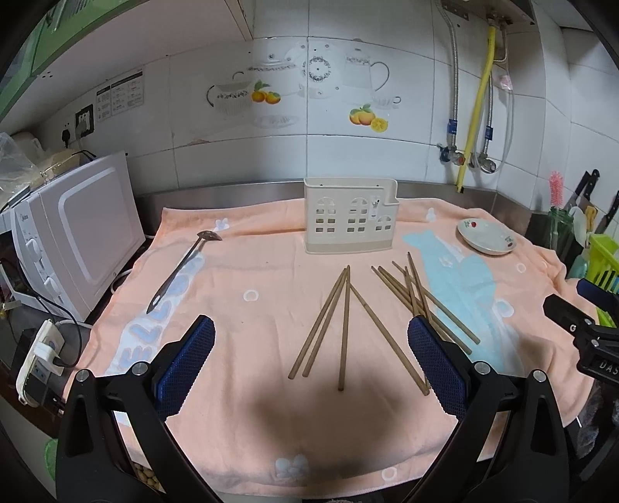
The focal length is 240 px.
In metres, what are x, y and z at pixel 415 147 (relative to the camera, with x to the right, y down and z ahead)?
(0.274, -0.269, 0.547)

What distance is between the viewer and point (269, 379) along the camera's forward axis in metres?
0.250

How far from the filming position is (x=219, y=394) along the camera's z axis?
0.733 ft

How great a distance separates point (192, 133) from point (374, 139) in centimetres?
44.0

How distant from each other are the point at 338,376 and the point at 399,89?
611 mm

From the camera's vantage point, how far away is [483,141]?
51.4 cm

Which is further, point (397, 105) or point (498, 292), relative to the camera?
point (397, 105)

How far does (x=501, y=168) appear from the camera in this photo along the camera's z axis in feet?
1.901

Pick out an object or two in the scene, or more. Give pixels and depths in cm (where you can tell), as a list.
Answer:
- cream utensil holder (350,220): 45.5 cm
- white microwave (77,231)
- metal spoon (167,284): 37.2 cm
- peach towel (240,387): 23.6 cm

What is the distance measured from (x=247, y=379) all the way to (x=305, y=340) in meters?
0.094

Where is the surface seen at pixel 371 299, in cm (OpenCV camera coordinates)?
(9.7, 8.0, 37.3)

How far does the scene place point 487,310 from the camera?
0.330m

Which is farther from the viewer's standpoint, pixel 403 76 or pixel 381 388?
pixel 403 76

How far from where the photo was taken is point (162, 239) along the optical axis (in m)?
0.519

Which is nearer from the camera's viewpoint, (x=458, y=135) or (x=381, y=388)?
(x=381, y=388)

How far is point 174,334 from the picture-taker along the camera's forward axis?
29.1 centimetres

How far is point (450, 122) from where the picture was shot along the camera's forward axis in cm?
48.3

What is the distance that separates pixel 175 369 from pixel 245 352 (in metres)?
0.236
